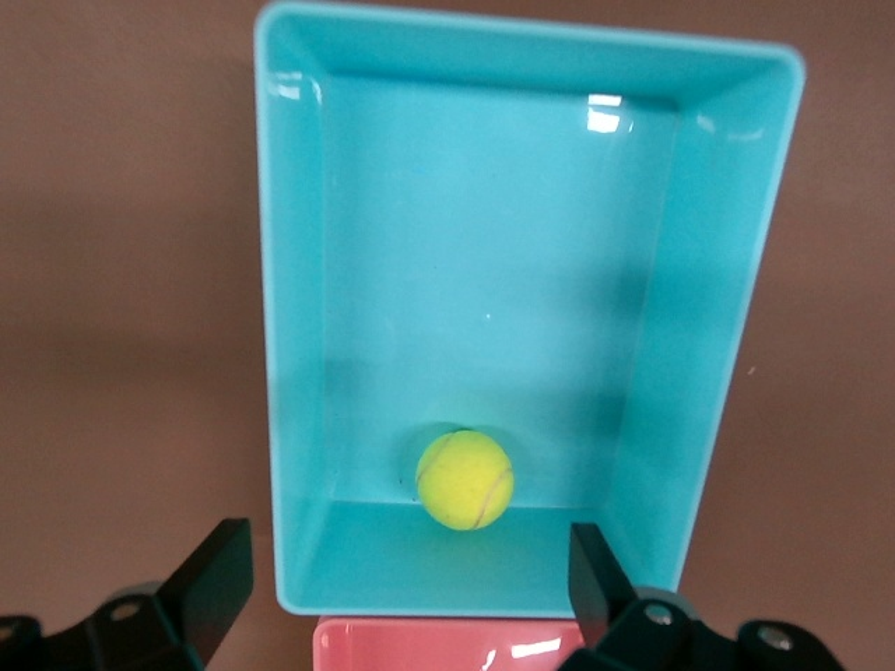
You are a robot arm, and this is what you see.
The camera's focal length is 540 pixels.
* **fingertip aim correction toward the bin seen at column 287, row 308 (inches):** 2.9 left; 2.4 up
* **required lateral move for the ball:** right
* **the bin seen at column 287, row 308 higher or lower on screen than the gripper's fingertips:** higher
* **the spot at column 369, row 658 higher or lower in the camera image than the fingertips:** lower
